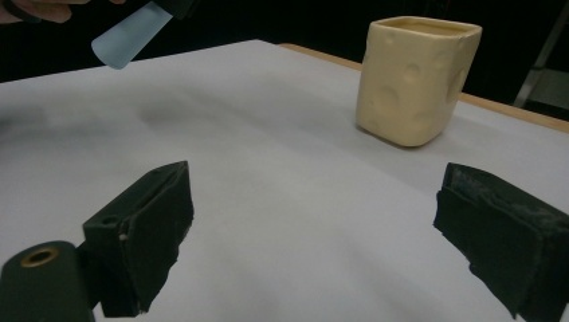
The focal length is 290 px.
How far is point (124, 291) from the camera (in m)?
0.063
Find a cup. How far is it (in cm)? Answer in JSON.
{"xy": [422, 48], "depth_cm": 24.3}
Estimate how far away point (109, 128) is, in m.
0.330
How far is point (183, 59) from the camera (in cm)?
54.8
